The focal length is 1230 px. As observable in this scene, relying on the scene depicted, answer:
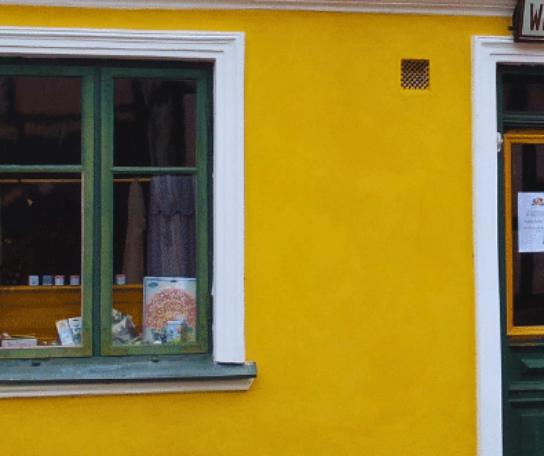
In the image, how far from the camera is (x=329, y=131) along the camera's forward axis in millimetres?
7088

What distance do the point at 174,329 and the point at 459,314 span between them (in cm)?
166

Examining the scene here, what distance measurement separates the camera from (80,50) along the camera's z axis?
678 cm

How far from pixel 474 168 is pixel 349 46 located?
105cm

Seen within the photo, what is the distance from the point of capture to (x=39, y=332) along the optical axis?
708 centimetres

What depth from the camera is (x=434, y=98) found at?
7198mm

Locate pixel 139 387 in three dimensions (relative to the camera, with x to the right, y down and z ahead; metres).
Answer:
(-0.71, 0.86, 6.91)

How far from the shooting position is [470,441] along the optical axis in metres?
7.31

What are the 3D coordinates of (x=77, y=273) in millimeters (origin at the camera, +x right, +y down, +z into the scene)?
(-1086, 248, 7088)

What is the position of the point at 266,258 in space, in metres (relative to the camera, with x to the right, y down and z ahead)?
(-0.03, 0.17, 7.03)

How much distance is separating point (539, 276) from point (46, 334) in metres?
3.01

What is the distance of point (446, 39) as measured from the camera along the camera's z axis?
7.19 meters

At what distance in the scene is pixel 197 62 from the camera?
7016 millimetres

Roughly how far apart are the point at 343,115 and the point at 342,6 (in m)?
0.63

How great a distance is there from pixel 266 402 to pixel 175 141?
156 cm

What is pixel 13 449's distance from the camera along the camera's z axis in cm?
683

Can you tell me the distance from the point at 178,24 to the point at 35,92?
34.6 inches

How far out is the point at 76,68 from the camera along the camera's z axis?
6.92 m
